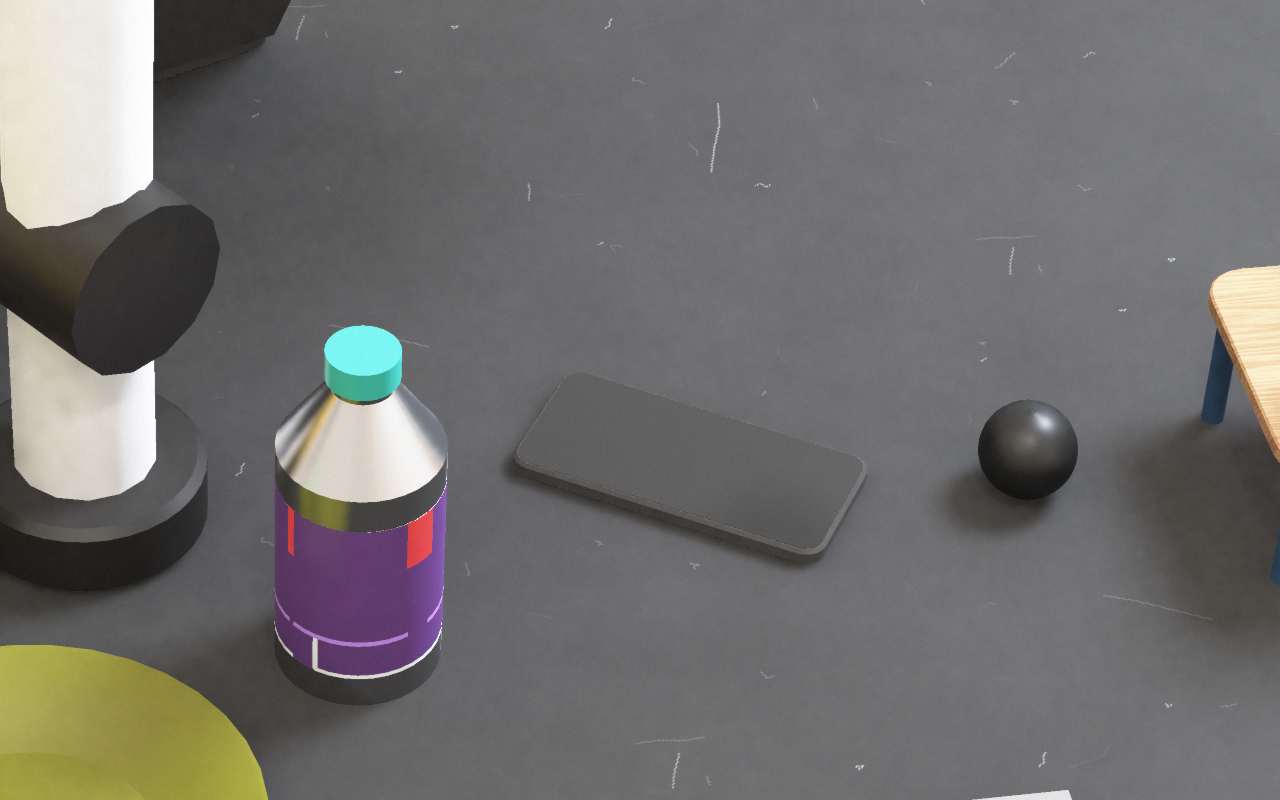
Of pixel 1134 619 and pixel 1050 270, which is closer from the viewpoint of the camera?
pixel 1134 619

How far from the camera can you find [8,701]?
180.6cm

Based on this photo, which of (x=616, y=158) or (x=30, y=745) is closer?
(x=30, y=745)

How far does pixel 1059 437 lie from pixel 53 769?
45.1 centimetres

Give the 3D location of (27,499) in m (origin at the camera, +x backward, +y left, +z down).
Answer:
(-1.865, 0.252, 0.041)

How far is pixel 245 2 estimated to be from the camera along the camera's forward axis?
210.8 cm

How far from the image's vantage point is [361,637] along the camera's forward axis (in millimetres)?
1809

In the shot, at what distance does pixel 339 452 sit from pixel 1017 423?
323 mm

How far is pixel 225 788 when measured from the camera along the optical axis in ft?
5.81

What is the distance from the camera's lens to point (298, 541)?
1.79 meters

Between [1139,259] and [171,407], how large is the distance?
0.46 metres

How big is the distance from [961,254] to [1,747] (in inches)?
20.82

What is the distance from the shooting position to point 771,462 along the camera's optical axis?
6.389 feet

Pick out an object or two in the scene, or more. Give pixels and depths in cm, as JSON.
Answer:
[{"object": "ball", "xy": [1028, 449], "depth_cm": 192.1}]

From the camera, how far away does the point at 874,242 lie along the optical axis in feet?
6.82

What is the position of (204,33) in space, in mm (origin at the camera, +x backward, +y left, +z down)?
(-2118, 204, -171)

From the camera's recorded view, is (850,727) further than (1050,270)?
No

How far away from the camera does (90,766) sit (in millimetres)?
1794
